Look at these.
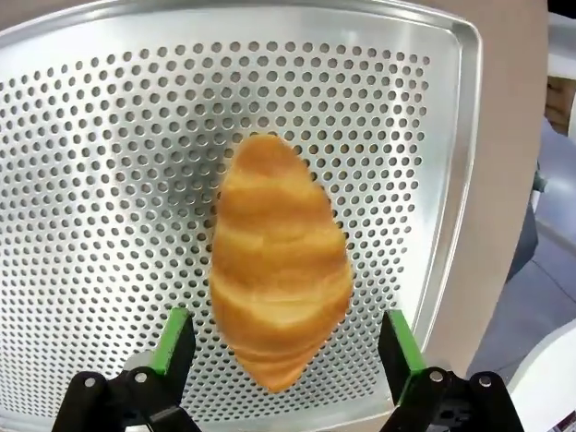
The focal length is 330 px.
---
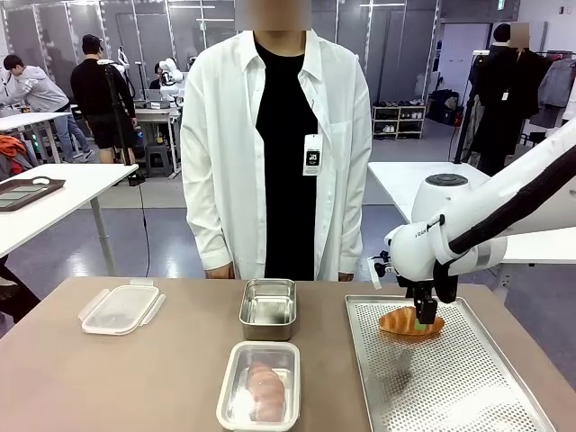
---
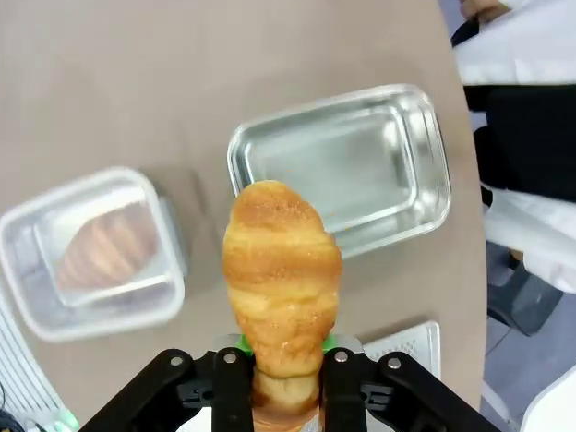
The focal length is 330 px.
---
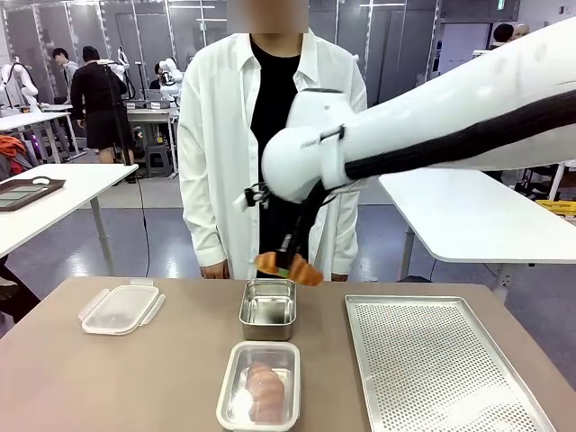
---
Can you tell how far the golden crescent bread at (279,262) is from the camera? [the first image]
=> 0.130 metres
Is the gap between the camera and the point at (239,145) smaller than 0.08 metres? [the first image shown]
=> no
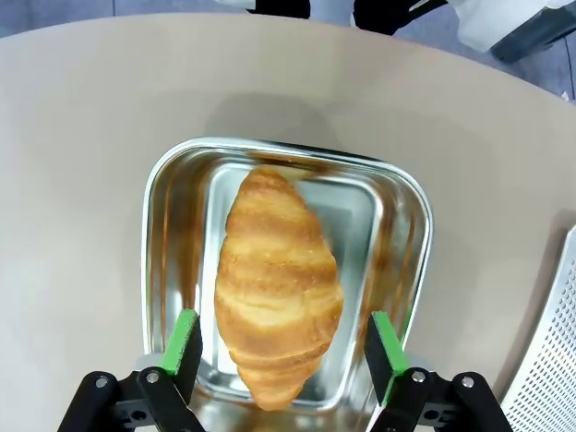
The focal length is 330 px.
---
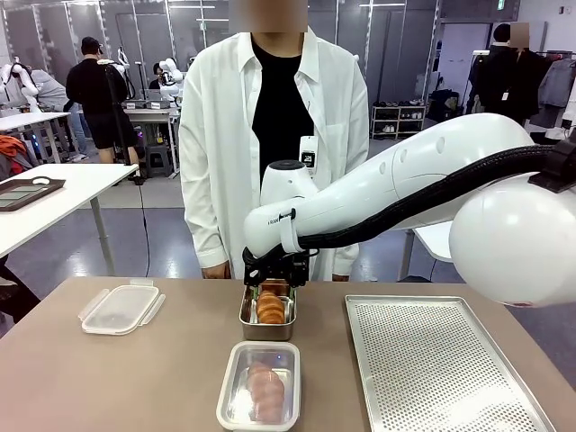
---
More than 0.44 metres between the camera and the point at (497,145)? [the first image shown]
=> no
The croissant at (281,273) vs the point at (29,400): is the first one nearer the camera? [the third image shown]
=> yes
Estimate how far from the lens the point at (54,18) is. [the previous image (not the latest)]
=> 0.982 metres
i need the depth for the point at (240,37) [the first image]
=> 0.133 metres
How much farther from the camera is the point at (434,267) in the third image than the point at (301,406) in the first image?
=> 0.118 metres
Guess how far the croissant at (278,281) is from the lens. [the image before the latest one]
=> 0.152 metres
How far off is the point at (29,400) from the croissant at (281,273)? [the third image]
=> 0.766 metres
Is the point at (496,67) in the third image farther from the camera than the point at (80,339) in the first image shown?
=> yes
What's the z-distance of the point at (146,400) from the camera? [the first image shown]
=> 0.078 metres
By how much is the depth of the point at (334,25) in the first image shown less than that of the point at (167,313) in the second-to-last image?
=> 0.033 metres
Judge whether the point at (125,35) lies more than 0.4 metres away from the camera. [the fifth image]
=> no
